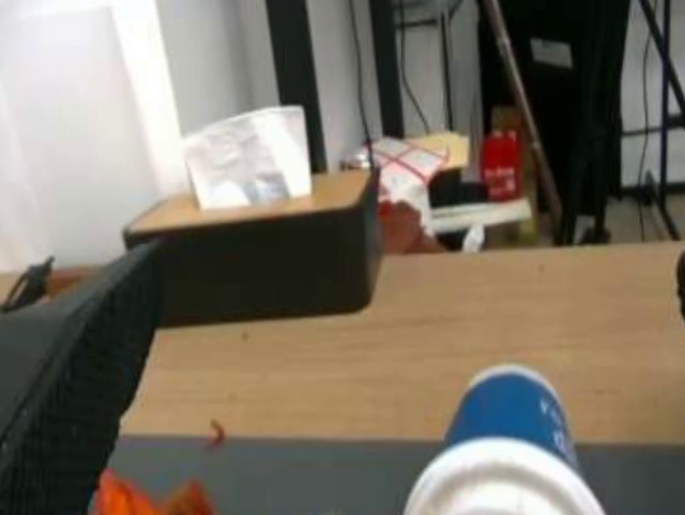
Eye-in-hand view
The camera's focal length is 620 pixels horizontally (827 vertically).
Q1. Estimate depth: the spot at x=292, y=5. Reply in plain English.
A1. The scene depth at the spot at x=292, y=5 is 73.1 cm.

Q2. From this vantage point, how far off is the spot at x=662, y=158? Reply in plain English.
A2. From the viewpoint of this photo, the spot at x=662, y=158 is 233.8 cm away.

Q3. How far is the spot at x=360, y=88 from me, looking through this camera? Reply in plain English.
A3. The spot at x=360, y=88 has a depth from the camera of 120.9 cm.

